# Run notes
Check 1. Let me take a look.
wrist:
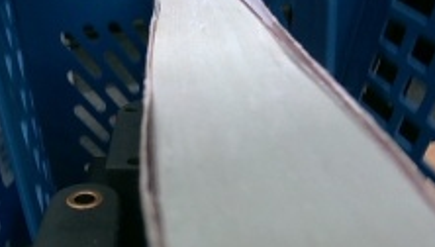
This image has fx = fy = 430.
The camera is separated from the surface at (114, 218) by 3 inches.
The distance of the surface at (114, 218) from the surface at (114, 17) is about 5 inches.
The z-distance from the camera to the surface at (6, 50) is 4 inches.
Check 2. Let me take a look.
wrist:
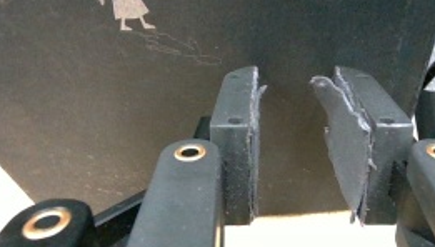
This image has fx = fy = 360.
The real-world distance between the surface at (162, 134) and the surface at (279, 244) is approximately 3 inches.
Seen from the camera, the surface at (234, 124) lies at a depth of 3 inches.
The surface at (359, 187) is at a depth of 3 inches.
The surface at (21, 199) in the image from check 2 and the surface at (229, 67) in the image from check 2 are 5 inches apart.
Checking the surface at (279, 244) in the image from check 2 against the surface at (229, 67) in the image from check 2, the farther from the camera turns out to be the surface at (279, 244) in the image from check 2.
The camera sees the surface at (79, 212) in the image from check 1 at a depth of 3 inches.
